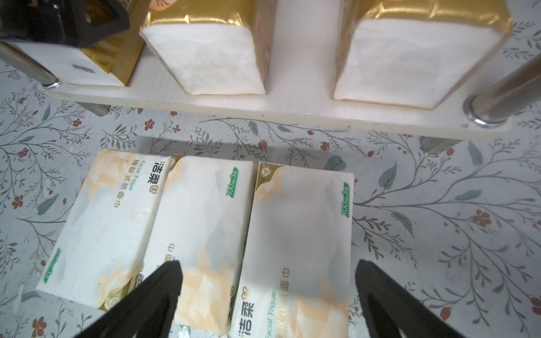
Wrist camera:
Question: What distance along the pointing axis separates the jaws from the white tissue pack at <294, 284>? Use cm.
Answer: 2.8

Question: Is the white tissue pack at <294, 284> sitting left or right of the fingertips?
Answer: right

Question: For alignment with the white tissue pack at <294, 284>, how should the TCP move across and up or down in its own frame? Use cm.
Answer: 1.9 right, 5.1 down

